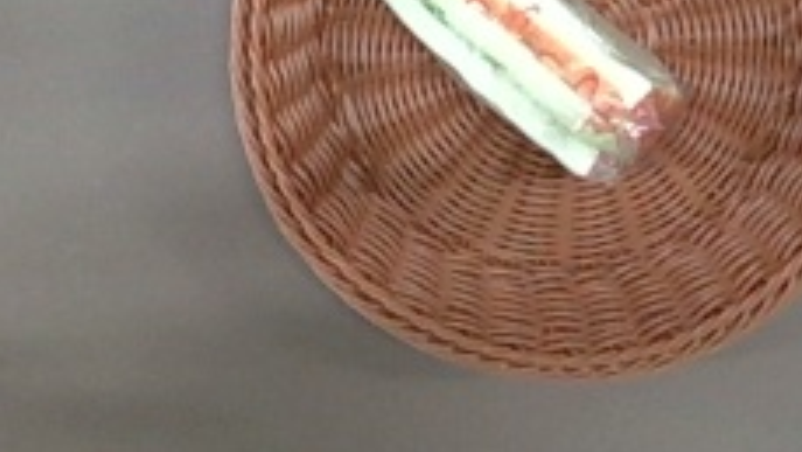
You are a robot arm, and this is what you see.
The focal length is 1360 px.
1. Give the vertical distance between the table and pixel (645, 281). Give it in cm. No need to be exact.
2
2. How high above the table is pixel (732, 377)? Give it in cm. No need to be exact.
0
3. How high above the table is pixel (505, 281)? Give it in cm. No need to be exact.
2
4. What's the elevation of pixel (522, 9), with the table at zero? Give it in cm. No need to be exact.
9
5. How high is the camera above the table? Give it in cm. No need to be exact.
63
